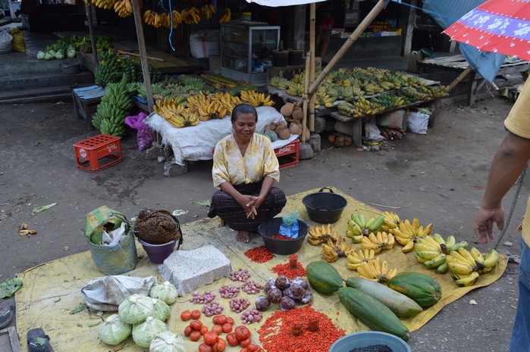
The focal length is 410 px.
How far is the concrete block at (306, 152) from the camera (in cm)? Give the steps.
Endpoints: (306, 142), (306, 159)
Physical span ≈ 29.0 cm
Span in the image = 159 − 142 = 17 px
Depth = focal length × physical span ÷ span in the image = 410 × 29.0 ÷ 17 = 699.4 cm
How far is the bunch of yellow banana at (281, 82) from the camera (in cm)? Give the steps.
Endpoints: (270, 79), (288, 85)
Physical span ≈ 35.4 cm
Span in the image = √((288 − 270)² + (85 − 79)²) = 19 px
Depth = focal length × physical span ÷ span in the image = 410 × 35.4 ÷ 19 = 763.9 cm
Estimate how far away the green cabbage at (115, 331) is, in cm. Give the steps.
Endpoints: (122, 321), (104, 343)
Physical span ≈ 20.1 cm
Span in the image = √((122 − 104)² + (343 − 321)²) = 28 px
Depth = focal length × physical span ÷ span in the image = 410 × 20.1 ÷ 28 = 294.3 cm
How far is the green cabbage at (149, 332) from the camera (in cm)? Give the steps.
Endpoints: (134, 343), (159, 319)
Physical span ≈ 23.3 cm
Span in the image = √((159 − 134)² + (343 − 319)²) = 35 px
Depth = focal length × physical span ÷ span in the image = 410 × 23.3 ÷ 35 = 272.9 cm
